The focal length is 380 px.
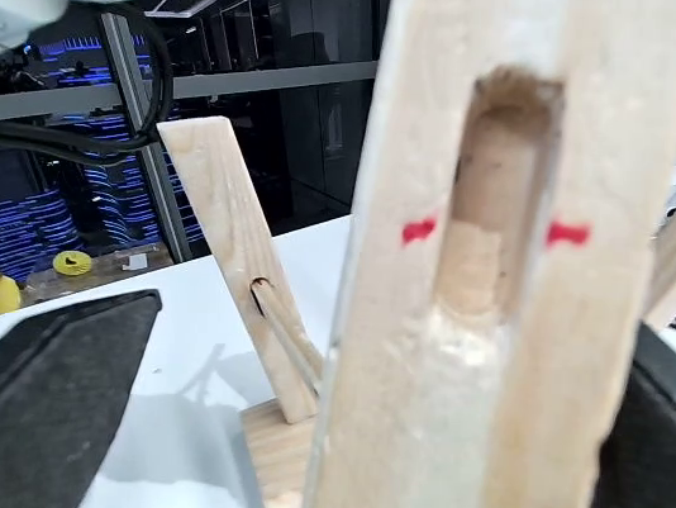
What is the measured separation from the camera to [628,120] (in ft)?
0.165

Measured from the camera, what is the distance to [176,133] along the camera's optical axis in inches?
7.22

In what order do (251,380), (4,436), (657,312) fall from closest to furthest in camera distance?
(4,436) → (657,312) → (251,380)

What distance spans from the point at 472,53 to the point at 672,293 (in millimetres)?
186

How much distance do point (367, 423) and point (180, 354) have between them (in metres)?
0.385

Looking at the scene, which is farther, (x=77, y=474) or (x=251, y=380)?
(x=251, y=380)

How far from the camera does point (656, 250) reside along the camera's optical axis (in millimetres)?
180

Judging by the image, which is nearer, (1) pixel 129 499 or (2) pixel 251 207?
(2) pixel 251 207

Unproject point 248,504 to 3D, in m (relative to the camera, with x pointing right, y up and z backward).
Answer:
(-0.061, -0.170, -0.251)

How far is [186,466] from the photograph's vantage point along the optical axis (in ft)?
0.913

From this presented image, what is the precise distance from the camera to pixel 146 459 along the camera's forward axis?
286 mm

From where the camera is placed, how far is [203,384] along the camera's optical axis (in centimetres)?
35.3

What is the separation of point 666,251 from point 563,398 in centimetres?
16.5

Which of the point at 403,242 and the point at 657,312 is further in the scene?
the point at 657,312

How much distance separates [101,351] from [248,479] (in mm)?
244

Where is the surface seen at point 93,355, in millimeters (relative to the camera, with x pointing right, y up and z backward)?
(-45, -19, -68)

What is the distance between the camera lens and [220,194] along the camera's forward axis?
7.88 inches

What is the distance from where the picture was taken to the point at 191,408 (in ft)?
1.078

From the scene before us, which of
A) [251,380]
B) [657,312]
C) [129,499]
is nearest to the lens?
[657,312]

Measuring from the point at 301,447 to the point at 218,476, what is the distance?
0.217 feet

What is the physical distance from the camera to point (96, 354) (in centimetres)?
6.9

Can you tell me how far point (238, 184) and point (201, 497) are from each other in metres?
0.217

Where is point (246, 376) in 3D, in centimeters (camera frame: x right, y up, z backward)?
(-8.8, -11.7, -35.9)
